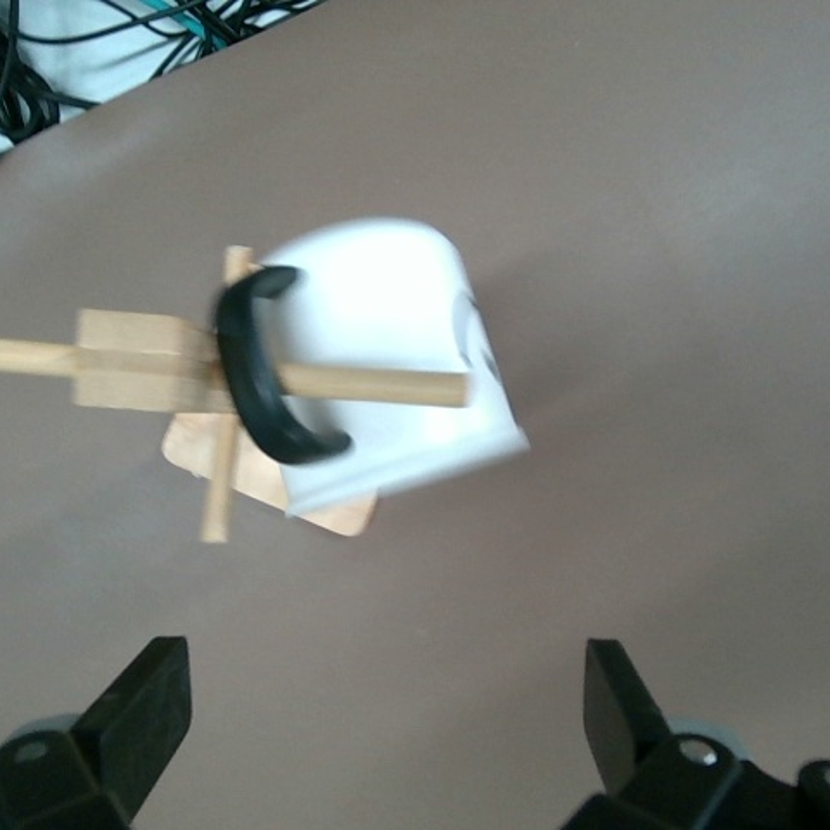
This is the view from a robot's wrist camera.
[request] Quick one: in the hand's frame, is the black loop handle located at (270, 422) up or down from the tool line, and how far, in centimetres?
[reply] Up: 6.0 cm.
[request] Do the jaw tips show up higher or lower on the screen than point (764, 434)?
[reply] Lower.
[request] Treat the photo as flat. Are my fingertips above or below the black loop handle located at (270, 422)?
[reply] Below.
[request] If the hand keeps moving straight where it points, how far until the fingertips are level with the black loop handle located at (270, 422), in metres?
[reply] 0.031 m.
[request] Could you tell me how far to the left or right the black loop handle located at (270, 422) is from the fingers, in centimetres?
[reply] Left: 3.5 cm.
